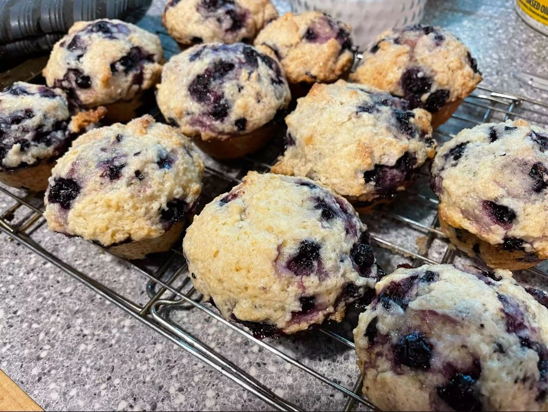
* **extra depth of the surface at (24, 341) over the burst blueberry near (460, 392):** 0.066 meters
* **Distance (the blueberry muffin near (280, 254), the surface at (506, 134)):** 0.117 meters
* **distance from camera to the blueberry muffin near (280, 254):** 0.242 meters
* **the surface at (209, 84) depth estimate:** 0.309 meters
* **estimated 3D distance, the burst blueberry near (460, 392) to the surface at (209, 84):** 0.184 meters
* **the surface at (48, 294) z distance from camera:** 0.295 meters
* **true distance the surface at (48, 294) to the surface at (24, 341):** 0.025 meters
